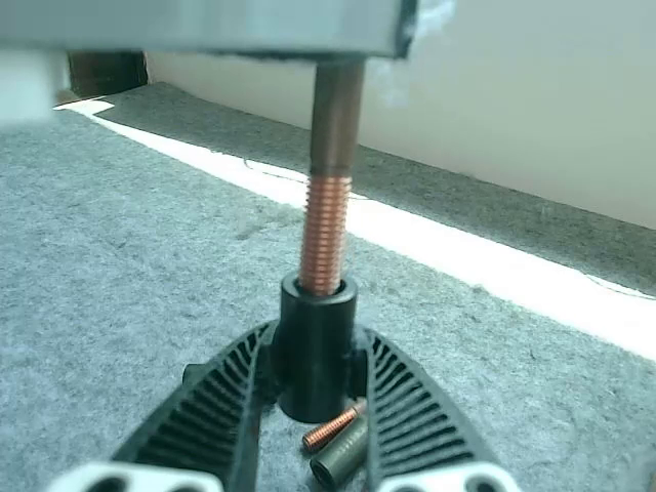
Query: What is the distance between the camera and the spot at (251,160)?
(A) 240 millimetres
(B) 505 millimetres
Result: B
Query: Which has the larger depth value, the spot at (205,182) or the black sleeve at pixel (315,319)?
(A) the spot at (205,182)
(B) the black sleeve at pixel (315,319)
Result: A
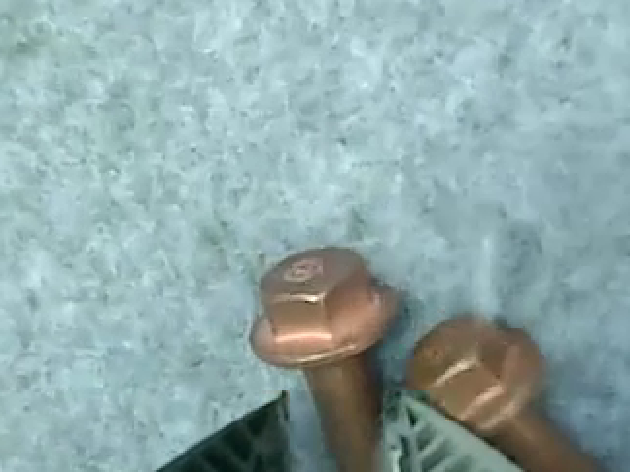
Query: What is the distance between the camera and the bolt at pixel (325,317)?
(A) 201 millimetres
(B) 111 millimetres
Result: B
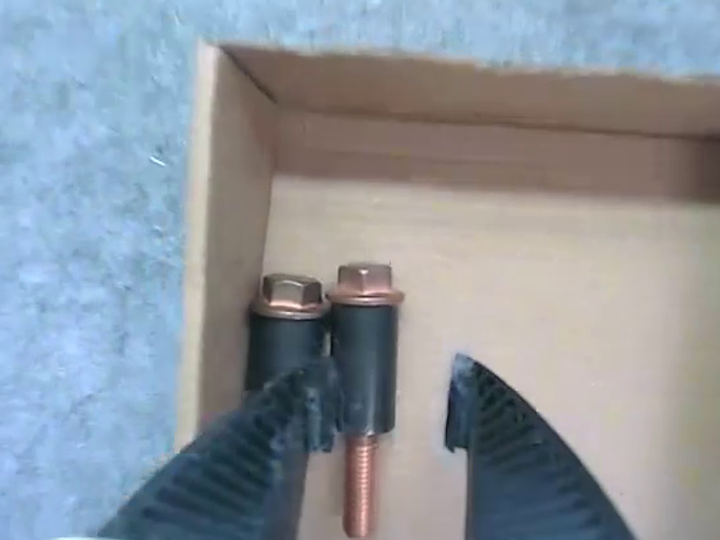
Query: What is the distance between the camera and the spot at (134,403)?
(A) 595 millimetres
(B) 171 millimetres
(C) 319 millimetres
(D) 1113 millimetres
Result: B
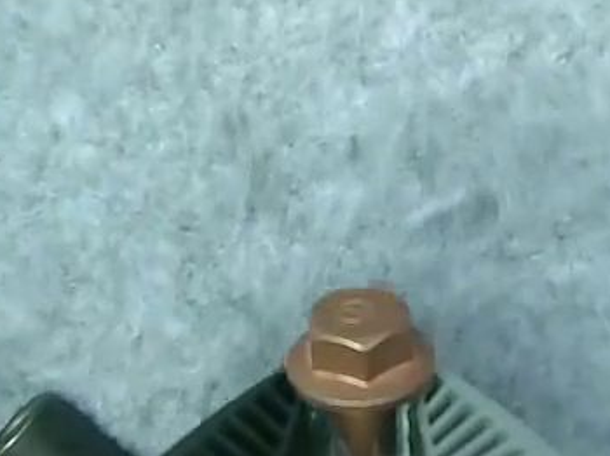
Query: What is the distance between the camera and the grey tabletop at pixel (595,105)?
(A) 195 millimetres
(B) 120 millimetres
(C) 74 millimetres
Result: B
